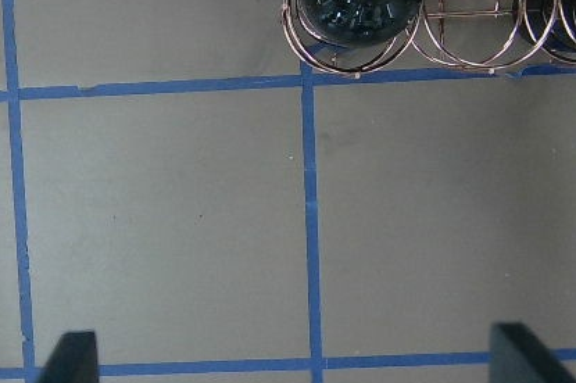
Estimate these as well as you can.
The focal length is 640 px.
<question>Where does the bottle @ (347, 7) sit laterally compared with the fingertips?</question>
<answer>Estimate: 1.8 in to the right.</answer>
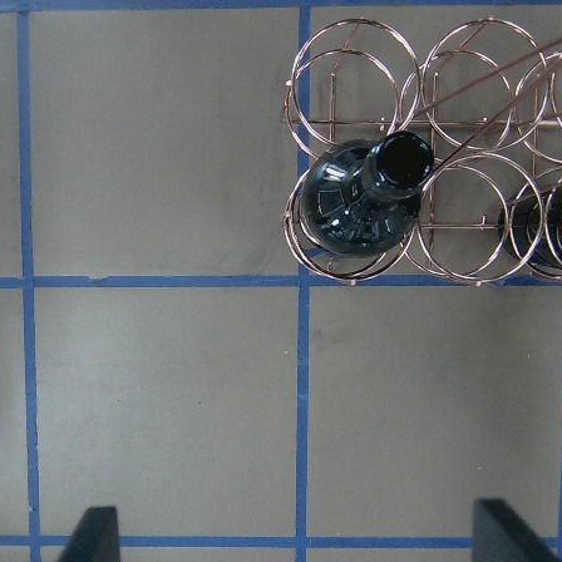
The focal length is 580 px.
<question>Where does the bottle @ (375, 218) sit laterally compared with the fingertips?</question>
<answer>Estimate: 2.3 in to the right.</answer>
